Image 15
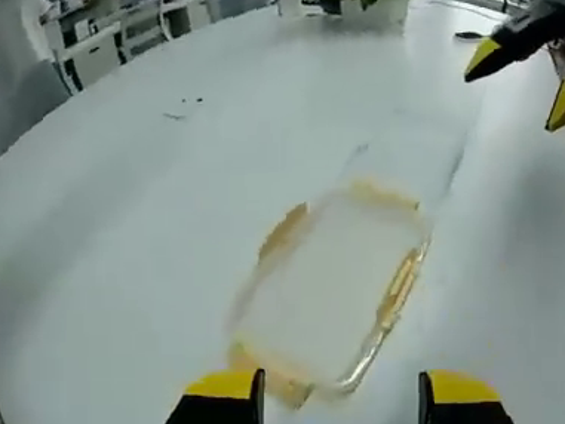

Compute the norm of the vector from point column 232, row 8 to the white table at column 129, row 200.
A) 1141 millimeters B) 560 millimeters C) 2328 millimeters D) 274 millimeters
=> C
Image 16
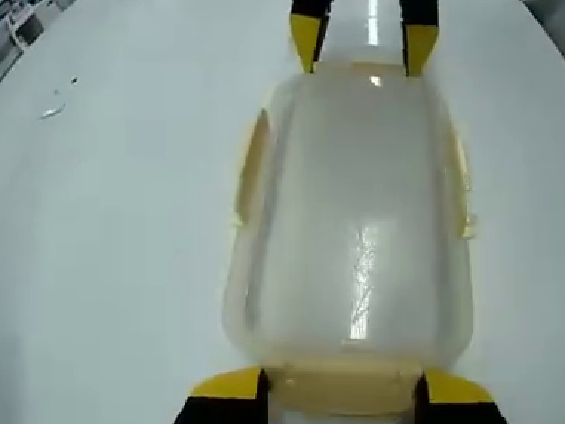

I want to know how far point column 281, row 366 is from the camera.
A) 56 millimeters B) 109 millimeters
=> B
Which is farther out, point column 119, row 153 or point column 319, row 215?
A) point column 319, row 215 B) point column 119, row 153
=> B
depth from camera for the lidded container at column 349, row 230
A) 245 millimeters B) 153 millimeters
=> B
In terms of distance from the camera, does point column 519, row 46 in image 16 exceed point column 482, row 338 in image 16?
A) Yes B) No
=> A
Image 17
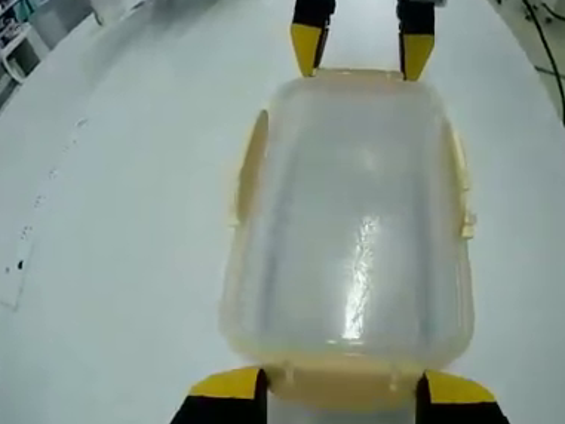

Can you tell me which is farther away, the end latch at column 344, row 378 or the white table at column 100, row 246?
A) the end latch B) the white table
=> B
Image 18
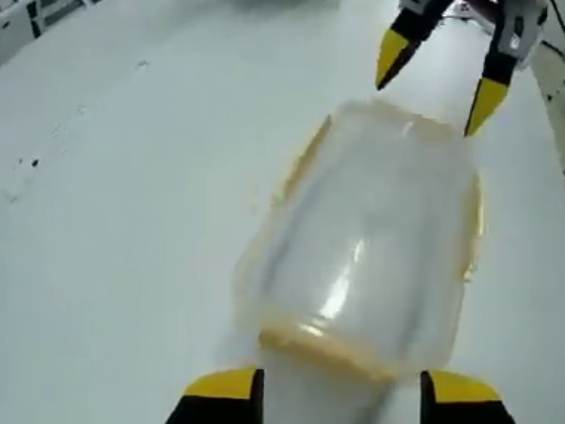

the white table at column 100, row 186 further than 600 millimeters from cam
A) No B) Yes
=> A
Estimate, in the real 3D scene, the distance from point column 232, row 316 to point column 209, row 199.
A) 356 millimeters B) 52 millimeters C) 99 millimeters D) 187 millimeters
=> C
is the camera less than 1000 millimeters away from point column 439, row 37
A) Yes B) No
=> A
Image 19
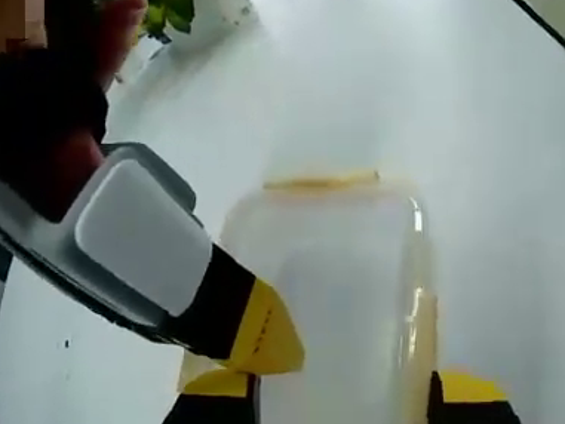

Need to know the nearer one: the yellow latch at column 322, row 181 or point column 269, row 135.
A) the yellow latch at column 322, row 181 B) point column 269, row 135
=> A
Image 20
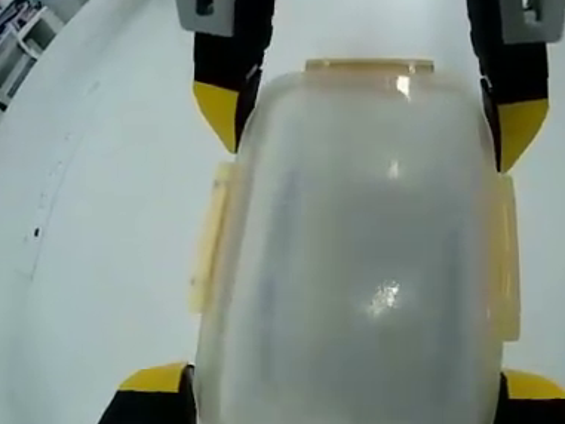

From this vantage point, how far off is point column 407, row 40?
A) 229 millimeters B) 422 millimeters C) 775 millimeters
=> A
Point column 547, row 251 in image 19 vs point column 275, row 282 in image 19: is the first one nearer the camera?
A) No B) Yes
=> B
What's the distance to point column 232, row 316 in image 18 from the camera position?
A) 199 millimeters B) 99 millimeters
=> A
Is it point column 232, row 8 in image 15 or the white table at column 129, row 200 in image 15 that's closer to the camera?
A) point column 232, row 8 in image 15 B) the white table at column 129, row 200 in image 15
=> B
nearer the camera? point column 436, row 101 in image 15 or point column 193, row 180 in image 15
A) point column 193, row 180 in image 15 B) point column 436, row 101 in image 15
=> A
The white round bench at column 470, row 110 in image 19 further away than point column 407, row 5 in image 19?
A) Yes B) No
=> B
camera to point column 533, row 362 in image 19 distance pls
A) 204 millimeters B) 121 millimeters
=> B
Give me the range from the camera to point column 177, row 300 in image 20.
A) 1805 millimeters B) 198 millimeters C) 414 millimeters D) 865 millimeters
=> B
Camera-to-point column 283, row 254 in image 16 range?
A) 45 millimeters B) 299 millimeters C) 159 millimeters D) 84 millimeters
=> C
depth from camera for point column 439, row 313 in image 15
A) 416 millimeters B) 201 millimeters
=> B
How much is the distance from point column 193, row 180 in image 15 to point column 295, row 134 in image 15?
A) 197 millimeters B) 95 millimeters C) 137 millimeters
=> C
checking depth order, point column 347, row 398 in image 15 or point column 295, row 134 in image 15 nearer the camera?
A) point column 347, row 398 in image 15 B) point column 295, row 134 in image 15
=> A
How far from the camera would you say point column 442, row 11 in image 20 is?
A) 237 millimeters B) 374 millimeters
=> A
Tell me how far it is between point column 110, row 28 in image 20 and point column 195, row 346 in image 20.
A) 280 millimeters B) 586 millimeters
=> B
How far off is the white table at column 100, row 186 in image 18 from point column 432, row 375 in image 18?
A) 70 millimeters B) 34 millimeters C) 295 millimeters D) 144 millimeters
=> C
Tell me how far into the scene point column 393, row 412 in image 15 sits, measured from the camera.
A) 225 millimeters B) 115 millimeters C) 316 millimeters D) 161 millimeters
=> D
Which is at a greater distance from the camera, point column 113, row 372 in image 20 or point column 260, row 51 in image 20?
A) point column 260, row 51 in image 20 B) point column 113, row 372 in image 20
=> B
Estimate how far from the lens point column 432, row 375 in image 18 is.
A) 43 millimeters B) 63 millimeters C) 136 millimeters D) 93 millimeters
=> D
